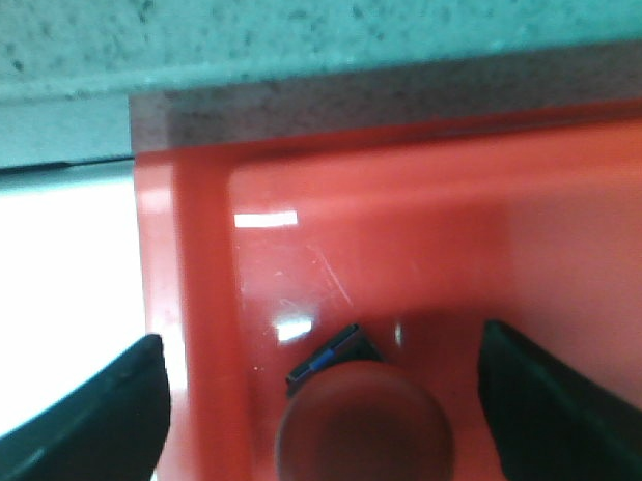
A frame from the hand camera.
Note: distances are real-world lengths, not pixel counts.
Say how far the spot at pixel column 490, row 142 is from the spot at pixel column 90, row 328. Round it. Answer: 0.16 meters
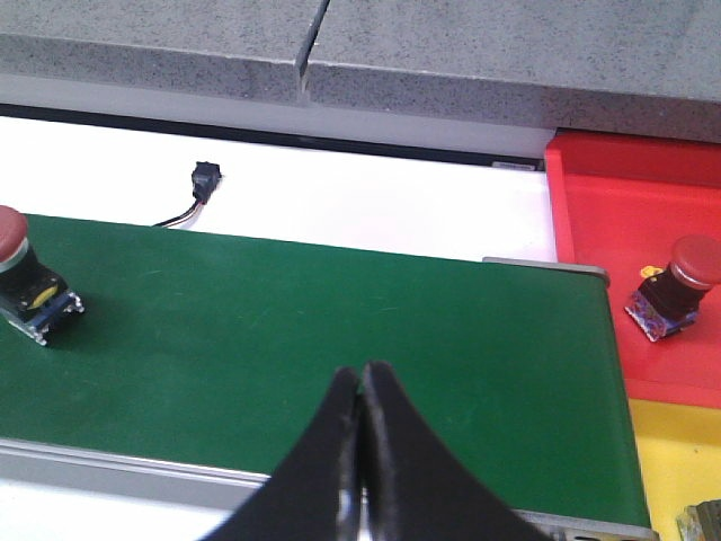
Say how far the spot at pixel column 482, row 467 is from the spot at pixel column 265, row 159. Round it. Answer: 0.35 meters
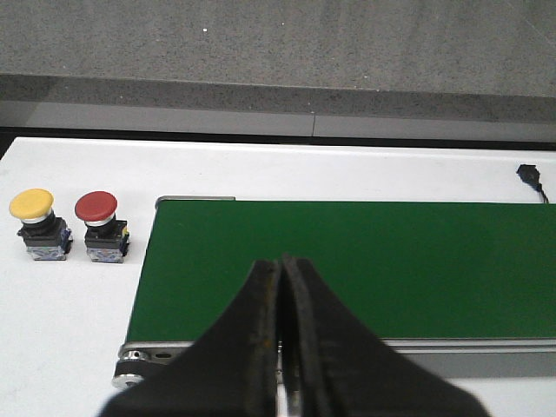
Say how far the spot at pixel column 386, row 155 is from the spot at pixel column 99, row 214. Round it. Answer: 0.39 meters
